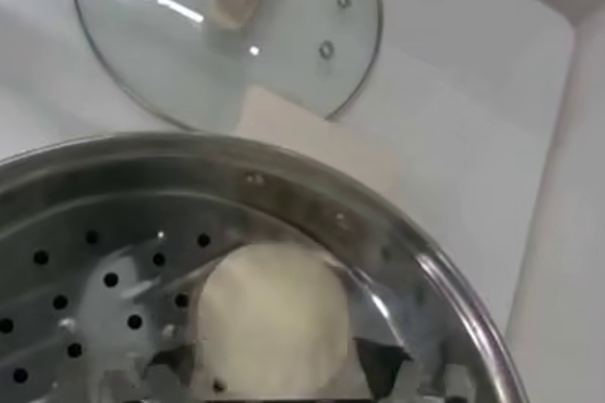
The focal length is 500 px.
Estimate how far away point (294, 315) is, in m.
0.235
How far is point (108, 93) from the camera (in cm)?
40.4
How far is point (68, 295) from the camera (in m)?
0.233
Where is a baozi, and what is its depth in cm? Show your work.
Location: (270, 319)
Opposite edges: (196, 320), (349, 320)
Size in the image = 349 − 196 = 153 px
Real size ≈ 7.5 cm
Depth = focal length × real size / size in the image = 500 × 7.5 / 153 = 24.5 cm
